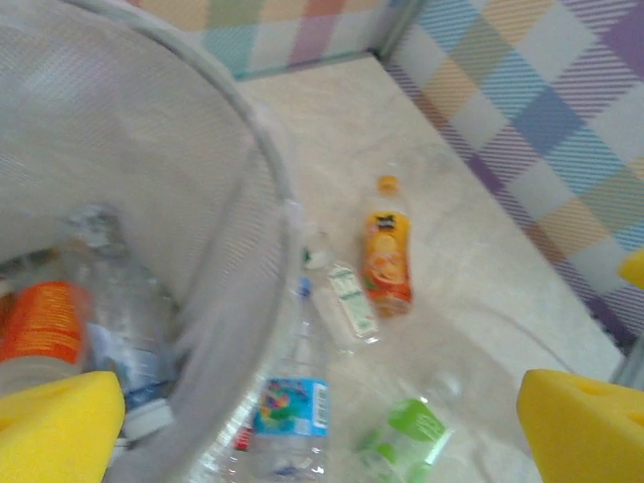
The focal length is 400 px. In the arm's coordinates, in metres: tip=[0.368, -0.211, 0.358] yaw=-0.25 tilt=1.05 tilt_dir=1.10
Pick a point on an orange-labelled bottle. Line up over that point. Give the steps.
Orange-labelled bottle: pixel (38, 322)
Spot straight below the gripper: (190, 461)
Offset right in the picture ≈ -0.128 m
Offset up in the picture ≈ 0.082 m
Picture right, in the arm's axes = (cos(yaw), sin(yaw)) = (cos(-0.25), sin(-0.25)) = (0.969, -0.247)
Picture up, in the arm's axes = (-sin(yaw), cos(yaw)) = (0.247, 0.969)
Move = offset right * picture right + offset up * picture up = -0.128 * (0.969, -0.247) + 0.082 * (0.247, 0.969) = (-0.104, 0.111) m
Target = tip + move = (0.368, -0.211) + (-0.104, 0.111) = (0.264, -0.100) m
Length of the move = sqrt((-0.104)^2 + 0.111^2) = 0.152 m
Lined up already (within 0.02 m)? 0.152 >= 0.02, so no
